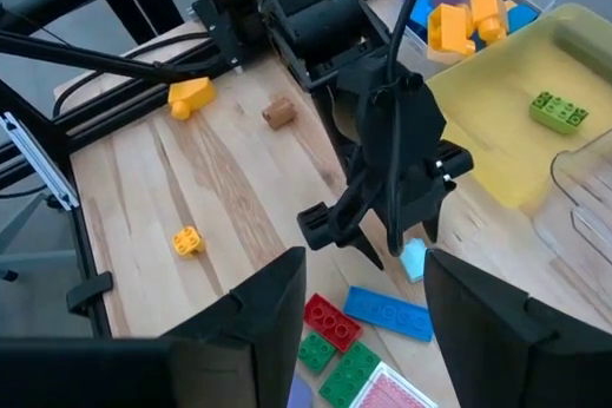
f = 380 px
The gripper tips — how far from the green brick at (357, 364) in millimetres?
313
How far is the blue brick at (389, 313) from the end effector fingertips in millimetres?
323
